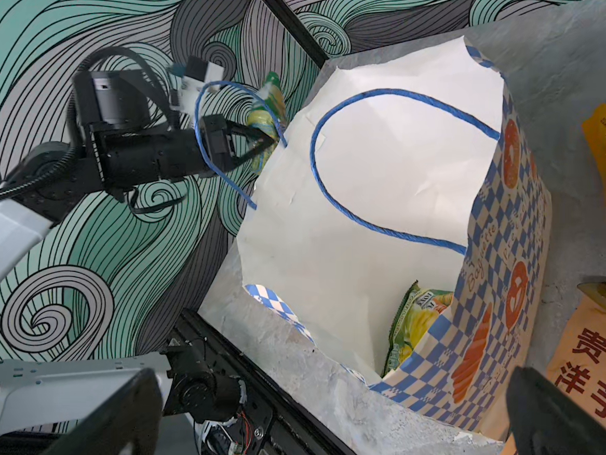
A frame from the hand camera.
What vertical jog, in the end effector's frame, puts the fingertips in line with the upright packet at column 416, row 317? 249 millimeters down
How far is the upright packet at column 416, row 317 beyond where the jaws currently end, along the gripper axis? approximately 263 millimeters
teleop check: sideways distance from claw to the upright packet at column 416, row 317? 109 millimeters right
